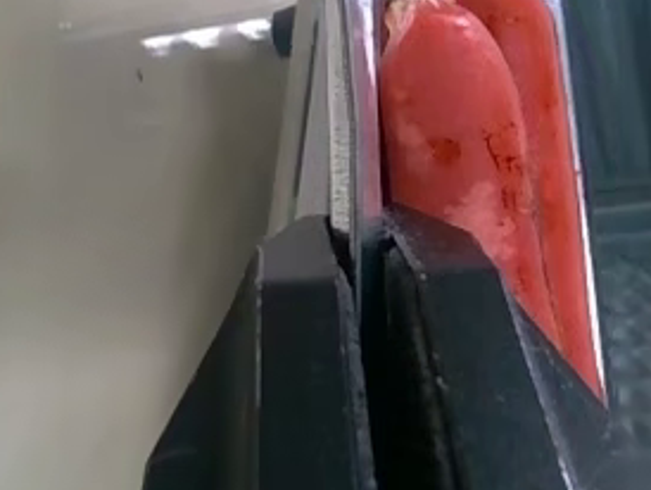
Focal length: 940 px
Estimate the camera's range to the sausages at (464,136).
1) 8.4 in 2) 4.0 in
2
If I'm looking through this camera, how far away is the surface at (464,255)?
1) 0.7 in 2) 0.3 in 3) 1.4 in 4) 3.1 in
4
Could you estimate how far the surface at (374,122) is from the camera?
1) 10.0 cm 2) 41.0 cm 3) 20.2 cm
1
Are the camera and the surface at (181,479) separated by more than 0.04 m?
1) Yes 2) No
1
